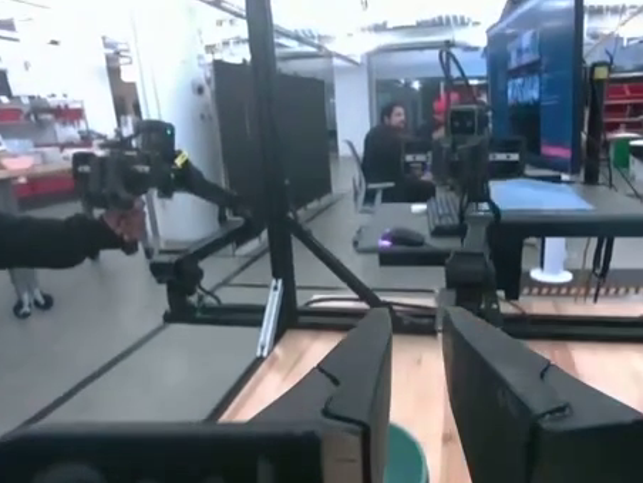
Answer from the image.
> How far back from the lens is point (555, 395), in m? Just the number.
0.061
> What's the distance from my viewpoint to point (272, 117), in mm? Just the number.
833
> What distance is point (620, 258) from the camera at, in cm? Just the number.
340.1
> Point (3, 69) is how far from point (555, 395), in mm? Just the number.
5861
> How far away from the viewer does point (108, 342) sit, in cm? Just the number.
275.6
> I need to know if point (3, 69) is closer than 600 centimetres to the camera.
yes
